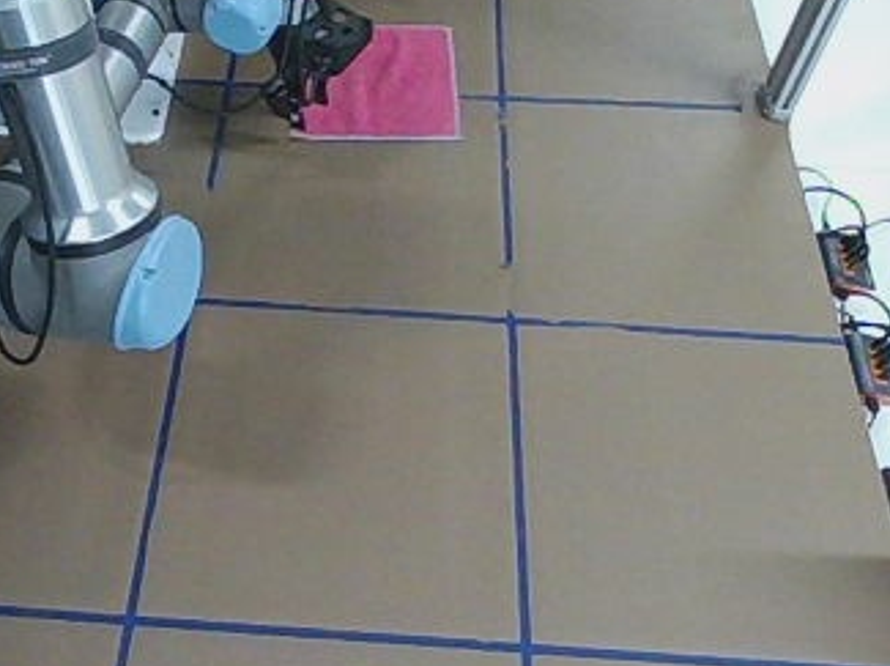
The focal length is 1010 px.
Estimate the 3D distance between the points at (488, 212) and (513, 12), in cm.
42.0
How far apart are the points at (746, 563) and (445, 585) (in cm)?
31.9
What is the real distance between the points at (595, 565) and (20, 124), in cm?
71.3
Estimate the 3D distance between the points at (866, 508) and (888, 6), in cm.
109.5
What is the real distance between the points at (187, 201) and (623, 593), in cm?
73.1
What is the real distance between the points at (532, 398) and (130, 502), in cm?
47.3
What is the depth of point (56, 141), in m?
0.764
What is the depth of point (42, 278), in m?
0.847
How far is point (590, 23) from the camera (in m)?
1.570
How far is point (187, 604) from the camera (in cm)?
103.5
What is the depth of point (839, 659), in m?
1.003
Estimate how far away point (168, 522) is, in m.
1.088
